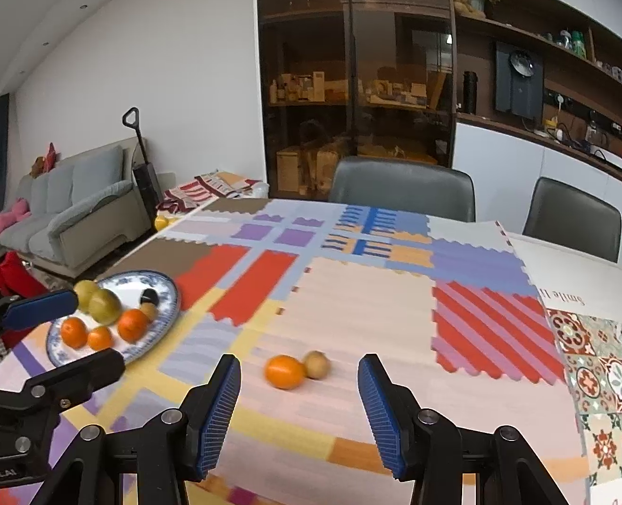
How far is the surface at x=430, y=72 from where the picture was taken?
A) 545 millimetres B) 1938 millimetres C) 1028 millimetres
C
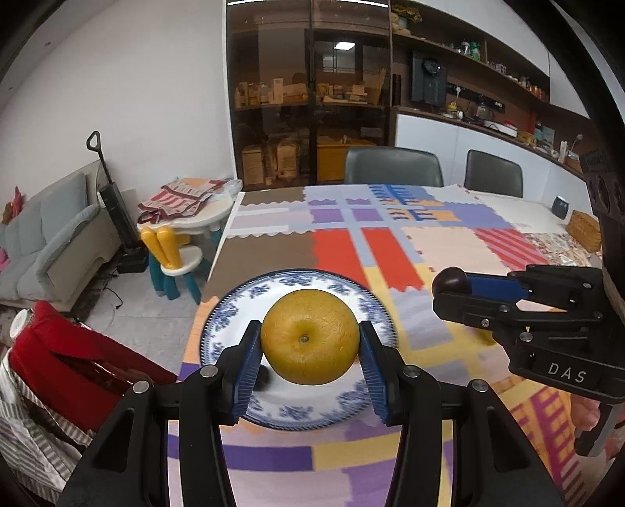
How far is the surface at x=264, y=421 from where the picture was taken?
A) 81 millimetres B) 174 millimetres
B
